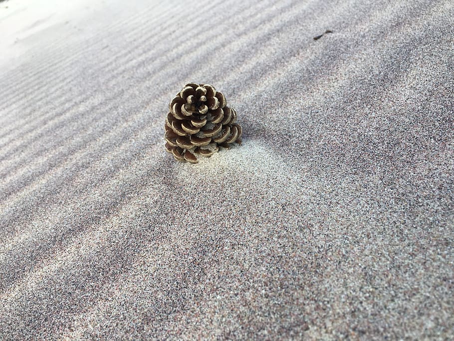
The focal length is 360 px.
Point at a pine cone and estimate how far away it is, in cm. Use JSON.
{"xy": [199, 123], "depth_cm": 23.3}
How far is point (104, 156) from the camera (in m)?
0.29
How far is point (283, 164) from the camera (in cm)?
23.8
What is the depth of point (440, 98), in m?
0.24
